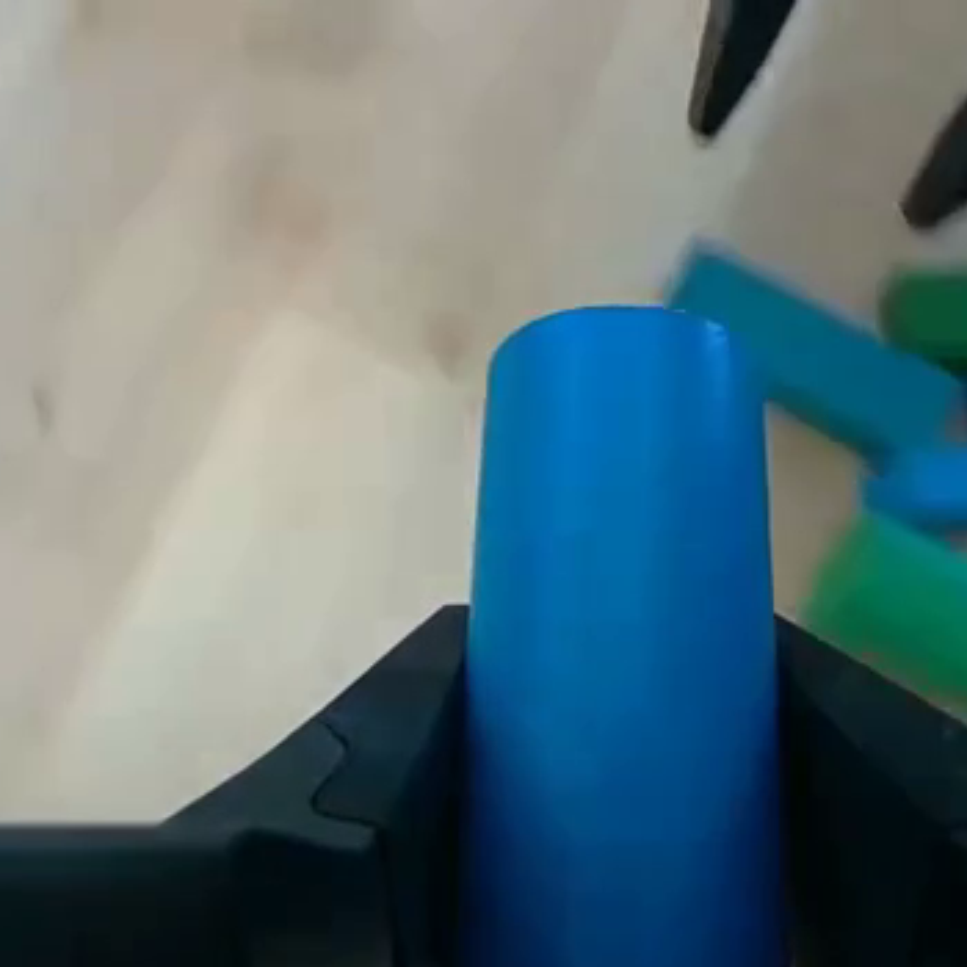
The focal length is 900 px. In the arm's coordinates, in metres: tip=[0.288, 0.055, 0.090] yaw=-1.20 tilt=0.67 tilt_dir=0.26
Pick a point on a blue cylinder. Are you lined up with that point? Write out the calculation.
Blue cylinder: at (623, 893)
Spot straight below the gripper: (598, 662)
Offset right in the picture ≈ -0.004 m
Offset up in the picture ≈ -0.023 m
Picture right, in the arm's axes = (cos(yaw), sin(yaw)) = (cos(-1.20), sin(-1.20)) = (0.362, -0.932)
Picture up, in the arm's axes = (-sin(yaw), cos(yaw)) = (0.932, 0.362)
Move = offset right * picture right + offset up * picture up = -0.004 * (0.362, -0.932) + (-0.023) * (0.932, 0.362) = (-0.023, -0.005) m
Goal = tip + move = (0.288, 0.055) + (-0.023, -0.005) = (0.265, 0.050) m
Length of the move = sqrt((-0.023)^2 + (-0.005)^2) = 0.024 m
Lined up (within 0.02 m)? 0.024 >= 0.02, so no
